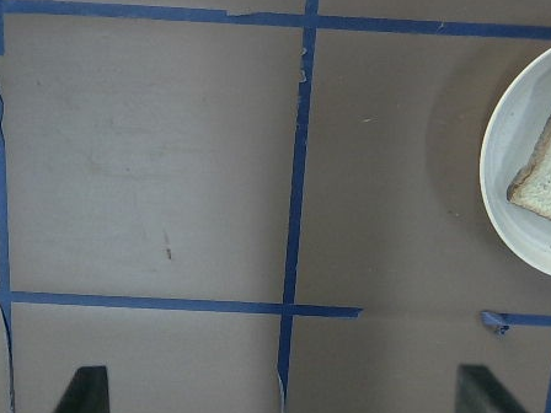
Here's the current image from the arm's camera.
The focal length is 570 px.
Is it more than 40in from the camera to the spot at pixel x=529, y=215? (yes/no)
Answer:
No
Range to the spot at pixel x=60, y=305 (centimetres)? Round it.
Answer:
48cm
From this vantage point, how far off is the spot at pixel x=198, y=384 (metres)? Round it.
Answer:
0.51m
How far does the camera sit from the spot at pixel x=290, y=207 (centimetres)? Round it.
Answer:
47cm
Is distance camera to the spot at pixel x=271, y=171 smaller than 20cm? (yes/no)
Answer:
No
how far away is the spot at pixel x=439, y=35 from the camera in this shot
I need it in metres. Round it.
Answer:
0.44m
